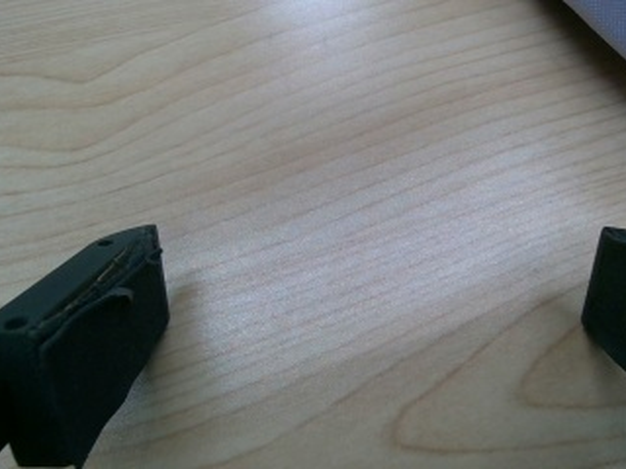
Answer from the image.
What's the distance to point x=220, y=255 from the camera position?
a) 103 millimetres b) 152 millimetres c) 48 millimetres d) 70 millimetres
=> a) 103 millimetres
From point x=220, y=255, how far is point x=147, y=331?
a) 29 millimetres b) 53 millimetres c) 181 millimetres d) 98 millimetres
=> a) 29 millimetres
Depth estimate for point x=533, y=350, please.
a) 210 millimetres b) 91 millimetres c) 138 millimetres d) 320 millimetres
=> b) 91 millimetres
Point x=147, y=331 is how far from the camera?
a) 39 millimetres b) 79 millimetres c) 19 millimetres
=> b) 79 millimetres
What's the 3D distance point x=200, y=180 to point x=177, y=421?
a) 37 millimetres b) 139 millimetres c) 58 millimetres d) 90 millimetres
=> c) 58 millimetres
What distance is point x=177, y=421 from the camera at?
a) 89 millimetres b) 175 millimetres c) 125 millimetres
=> a) 89 millimetres
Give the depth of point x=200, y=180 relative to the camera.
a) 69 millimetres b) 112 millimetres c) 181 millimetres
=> b) 112 millimetres
